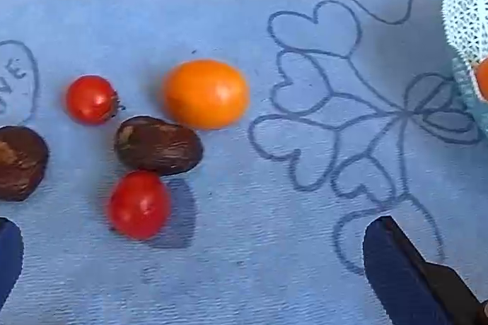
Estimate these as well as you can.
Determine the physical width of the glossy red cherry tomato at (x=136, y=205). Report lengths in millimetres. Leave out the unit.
26
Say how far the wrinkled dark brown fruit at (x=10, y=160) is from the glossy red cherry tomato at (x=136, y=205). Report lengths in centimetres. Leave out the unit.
6.3
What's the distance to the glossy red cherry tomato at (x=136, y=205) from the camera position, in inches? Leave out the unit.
6.9
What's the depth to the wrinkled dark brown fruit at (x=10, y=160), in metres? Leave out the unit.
0.186
